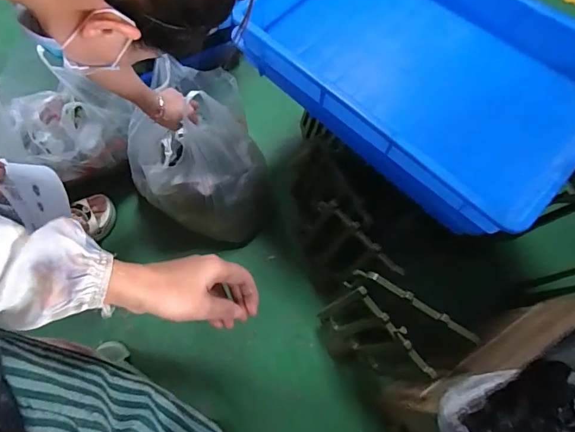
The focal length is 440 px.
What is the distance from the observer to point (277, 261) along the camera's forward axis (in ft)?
3.596

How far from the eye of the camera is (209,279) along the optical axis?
1.387 ft

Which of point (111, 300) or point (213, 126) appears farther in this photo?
point (213, 126)

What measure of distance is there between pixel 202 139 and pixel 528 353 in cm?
67.2

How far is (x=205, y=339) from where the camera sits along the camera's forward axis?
1077mm

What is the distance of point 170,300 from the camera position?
0.395 m

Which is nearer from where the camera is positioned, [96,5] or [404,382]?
[96,5]

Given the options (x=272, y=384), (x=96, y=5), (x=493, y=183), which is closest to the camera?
(x=96, y=5)

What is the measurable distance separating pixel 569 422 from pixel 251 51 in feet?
2.862

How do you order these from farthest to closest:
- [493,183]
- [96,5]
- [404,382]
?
[404,382]
[493,183]
[96,5]

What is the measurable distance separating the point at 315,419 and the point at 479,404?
1.506 feet

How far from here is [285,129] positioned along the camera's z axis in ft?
4.082

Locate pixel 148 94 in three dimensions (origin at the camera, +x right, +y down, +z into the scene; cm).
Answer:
(-25.5, -22.2, 77.0)

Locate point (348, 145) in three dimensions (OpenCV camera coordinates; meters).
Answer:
(0.107, -0.130, 0.814)

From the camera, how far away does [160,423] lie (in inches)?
16.57

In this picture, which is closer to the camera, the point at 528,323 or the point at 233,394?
the point at 528,323

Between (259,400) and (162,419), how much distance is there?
67.7 cm

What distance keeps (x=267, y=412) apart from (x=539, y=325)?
1.977 feet

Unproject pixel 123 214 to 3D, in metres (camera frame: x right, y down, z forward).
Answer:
(-0.424, -0.005, 1.091)

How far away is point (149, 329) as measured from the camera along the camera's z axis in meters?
1.066

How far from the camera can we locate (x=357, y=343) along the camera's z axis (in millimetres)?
985

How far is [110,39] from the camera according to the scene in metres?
0.375

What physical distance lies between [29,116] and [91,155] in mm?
143
